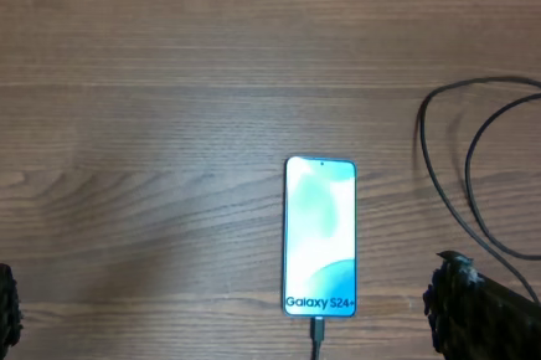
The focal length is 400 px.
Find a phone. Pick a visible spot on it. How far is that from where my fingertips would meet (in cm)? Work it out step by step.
Where the fingertips would meet: at (208, 286), depth ≈ 9.5 cm
Phone: at (319, 231), depth ≈ 41.2 cm
Ahead = object depth − fingertip depth = 41.2 − 9.5 = 31.7 cm
Right of the fingertips ≈ 11.1 cm
Down from the fingertips ≈ 5.6 cm
Total distance = √(ahead² + right² + down²) = √(31.7² + 11.1² + 5.6²) = 34.1 cm
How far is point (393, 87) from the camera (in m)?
0.46
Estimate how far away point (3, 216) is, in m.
0.39
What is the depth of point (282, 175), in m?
0.42
